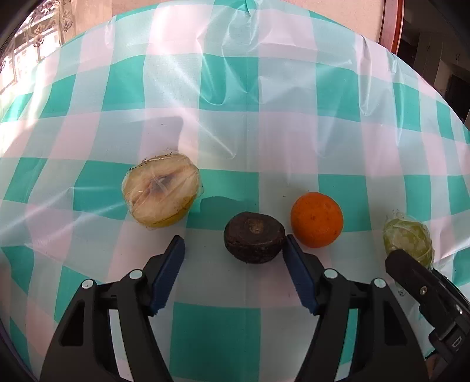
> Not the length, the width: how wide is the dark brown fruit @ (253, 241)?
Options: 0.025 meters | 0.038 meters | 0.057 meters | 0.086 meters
0.038 meters
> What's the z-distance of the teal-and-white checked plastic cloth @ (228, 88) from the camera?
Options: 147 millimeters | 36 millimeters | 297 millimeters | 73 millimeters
147 millimeters
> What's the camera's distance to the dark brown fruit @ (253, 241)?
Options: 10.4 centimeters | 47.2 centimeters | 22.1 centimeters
10.4 centimeters
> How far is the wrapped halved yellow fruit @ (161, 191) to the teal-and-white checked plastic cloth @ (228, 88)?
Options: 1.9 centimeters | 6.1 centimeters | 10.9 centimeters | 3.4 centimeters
10.9 centimeters
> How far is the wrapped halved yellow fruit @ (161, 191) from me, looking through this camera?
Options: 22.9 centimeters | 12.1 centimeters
12.1 centimeters
